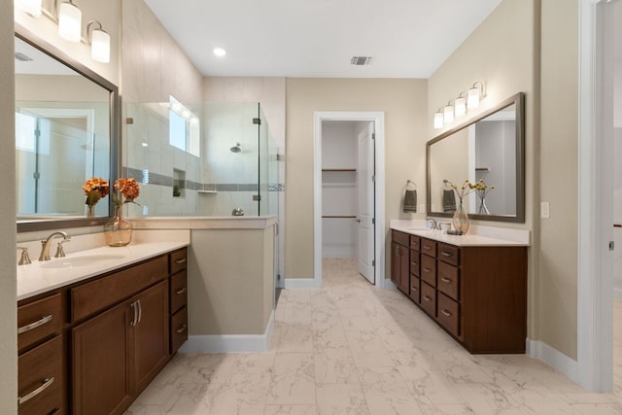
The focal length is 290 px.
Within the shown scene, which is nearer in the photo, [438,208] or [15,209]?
[15,209]

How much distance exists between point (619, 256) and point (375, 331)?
3.29m

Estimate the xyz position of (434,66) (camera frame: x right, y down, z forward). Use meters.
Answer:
(1.57, -1.78, 3.70)

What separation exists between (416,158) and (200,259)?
3123 mm

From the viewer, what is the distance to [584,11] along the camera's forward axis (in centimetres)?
180

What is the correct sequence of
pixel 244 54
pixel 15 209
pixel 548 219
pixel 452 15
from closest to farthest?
1. pixel 15 209
2. pixel 548 219
3. pixel 452 15
4. pixel 244 54

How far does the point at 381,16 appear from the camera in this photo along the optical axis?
2713mm

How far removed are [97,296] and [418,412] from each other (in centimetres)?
171

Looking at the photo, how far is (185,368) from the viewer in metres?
2.01

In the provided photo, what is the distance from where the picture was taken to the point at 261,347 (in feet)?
7.35

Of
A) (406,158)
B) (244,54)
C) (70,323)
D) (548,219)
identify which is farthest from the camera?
(406,158)

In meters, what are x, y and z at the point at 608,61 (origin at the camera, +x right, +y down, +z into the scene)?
(1.79, -0.88, 1.76)

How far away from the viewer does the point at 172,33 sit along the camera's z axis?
2996 millimetres

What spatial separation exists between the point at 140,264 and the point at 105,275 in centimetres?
28

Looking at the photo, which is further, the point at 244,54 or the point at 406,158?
the point at 406,158

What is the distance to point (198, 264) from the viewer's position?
2211mm

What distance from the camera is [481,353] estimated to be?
2.22 meters

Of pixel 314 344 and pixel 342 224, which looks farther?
pixel 342 224

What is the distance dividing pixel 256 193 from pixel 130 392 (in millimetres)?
1693

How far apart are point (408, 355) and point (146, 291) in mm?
1875

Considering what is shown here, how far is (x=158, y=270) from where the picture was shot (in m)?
1.80

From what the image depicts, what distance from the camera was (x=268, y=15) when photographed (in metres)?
2.70

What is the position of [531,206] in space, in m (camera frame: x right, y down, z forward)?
(1.64, -0.01, 2.18)
